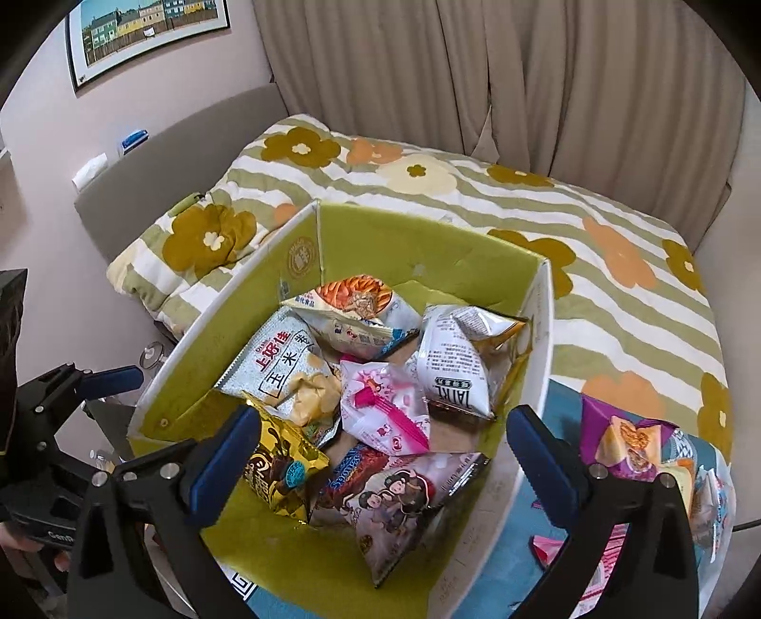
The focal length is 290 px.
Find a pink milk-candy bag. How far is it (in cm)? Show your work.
Position in the image: (384, 409)
Opposite edges: (340, 407), (427, 409)
Size in pixels = √((427 - 340)² + (409 - 407)²) = 87 px
Physical size ≈ 6.7 cm
Distance = focal length · physical size / size in pixels = 290 · 6.7 / 87 = 22.3 cm
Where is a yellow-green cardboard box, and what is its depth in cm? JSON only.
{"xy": [429, 261], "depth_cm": 32.0}
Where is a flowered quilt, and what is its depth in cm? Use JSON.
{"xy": [609, 284], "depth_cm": 60.8}
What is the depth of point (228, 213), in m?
0.826
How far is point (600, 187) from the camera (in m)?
1.016
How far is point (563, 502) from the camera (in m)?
0.059
